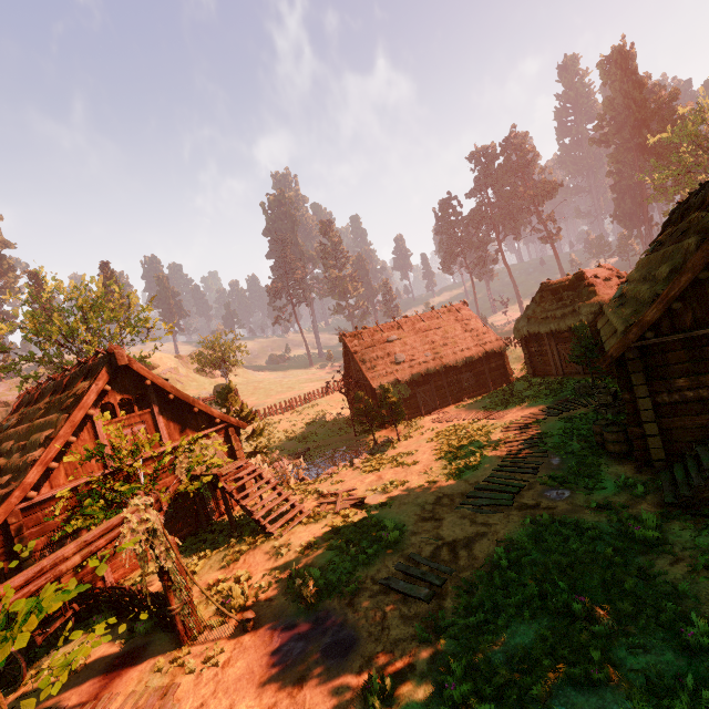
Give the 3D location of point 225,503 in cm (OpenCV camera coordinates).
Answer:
(-480, 554, 1319)

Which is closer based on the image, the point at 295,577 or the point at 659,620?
the point at 659,620

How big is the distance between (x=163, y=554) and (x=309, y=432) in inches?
920

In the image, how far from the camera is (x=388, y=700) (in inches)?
225

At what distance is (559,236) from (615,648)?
77.2m

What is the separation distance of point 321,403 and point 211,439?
23457 millimetres

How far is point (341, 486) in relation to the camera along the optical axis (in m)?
15.6

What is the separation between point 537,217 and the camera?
7306cm

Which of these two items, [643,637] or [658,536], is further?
[658,536]

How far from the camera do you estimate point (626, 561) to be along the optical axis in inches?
274

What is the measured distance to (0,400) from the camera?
154 feet

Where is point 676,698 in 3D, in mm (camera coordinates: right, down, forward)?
(4227, 4518, 4656)

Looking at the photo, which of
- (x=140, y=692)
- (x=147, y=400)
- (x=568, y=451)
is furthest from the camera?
(x=147, y=400)

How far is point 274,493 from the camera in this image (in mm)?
13391

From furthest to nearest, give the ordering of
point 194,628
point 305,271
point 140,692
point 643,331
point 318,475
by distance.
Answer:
point 305,271 > point 318,475 > point 643,331 > point 194,628 > point 140,692

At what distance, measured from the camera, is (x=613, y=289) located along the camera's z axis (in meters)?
22.0

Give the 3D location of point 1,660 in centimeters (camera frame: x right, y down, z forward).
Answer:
(-234, 203, 235)

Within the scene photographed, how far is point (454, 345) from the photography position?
29.7 metres

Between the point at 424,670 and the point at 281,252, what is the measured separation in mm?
78946

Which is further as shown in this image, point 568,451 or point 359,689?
point 568,451

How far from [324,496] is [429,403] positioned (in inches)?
608

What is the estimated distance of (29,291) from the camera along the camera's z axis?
24766 mm

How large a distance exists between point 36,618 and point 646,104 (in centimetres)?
8801
